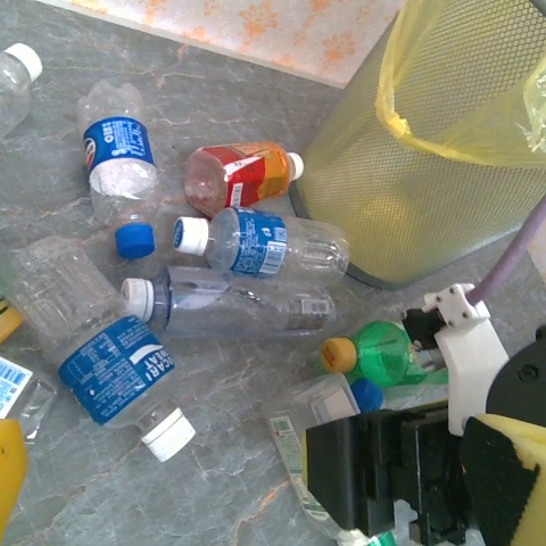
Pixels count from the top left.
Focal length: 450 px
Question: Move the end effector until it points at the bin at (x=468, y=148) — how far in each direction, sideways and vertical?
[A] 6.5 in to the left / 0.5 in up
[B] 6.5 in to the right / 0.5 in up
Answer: B

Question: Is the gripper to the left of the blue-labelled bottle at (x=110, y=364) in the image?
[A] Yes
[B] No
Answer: B

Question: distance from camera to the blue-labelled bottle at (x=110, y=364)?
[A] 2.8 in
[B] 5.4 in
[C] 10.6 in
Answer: C

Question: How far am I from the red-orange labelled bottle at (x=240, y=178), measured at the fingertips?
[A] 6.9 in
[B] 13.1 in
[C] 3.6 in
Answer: B

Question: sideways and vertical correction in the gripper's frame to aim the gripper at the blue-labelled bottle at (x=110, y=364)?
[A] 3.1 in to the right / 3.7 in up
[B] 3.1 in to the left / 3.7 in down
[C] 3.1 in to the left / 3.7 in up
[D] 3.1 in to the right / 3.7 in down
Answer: B

